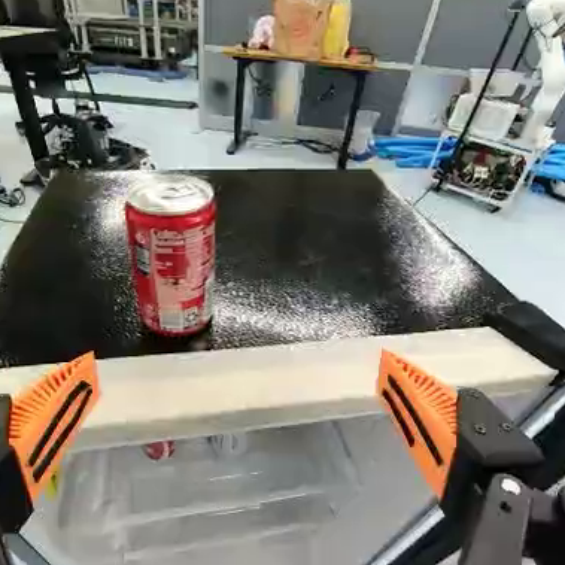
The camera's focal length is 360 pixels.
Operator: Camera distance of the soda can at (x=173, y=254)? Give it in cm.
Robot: Around 21.9 centimetres.
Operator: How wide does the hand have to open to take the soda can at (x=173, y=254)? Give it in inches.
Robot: Best guess: 2.2 inches.
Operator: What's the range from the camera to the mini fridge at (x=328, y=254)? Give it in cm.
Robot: 36.8 centimetres.
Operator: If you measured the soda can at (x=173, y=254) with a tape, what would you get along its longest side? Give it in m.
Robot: Probably 0.113 metres.
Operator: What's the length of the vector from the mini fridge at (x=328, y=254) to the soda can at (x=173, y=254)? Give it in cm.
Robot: Roughly 20.0 centimetres in a straight line.
